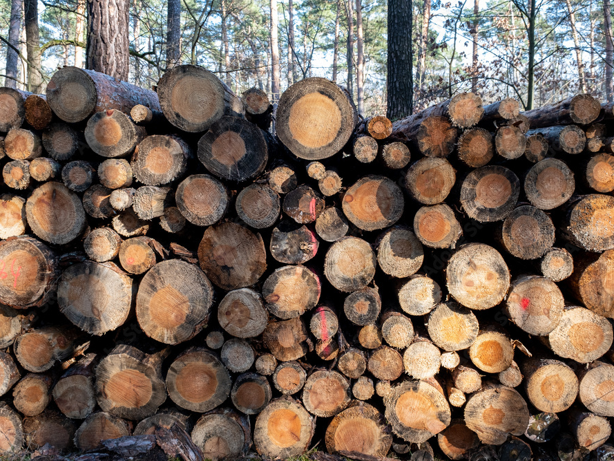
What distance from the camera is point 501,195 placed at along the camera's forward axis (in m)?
2.60

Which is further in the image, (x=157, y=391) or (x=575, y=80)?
(x=575, y=80)

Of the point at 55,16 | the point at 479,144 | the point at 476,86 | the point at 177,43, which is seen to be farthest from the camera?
the point at 55,16

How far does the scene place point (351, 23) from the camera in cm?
1654

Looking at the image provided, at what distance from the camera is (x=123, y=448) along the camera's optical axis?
2.34 metres

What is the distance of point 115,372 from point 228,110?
2.11 metres

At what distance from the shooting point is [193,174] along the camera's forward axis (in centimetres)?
269

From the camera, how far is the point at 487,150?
257cm

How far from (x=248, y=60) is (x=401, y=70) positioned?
16.4m

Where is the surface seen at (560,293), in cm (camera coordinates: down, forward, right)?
(43, 265, 172)

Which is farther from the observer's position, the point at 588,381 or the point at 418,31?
the point at 418,31

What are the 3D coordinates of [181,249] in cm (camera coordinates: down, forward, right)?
(13, 276, -91)

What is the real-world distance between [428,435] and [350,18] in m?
17.0

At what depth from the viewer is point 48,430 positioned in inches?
115

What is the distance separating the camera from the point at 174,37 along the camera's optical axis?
767 cm

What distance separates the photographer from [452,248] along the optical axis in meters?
2.72

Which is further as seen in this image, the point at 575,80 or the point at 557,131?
the point at 575,80

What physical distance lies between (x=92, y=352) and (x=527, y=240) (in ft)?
11.2

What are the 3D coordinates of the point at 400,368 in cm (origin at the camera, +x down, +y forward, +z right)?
(98, 277, 67)

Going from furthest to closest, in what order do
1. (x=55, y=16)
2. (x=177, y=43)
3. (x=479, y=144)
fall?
(x=55, y=16) → (x=177, y=43) → (x=479, y=144)

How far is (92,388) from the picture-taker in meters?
2.87

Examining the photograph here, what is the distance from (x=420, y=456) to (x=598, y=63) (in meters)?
18.4

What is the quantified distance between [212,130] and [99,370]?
1.96 meters
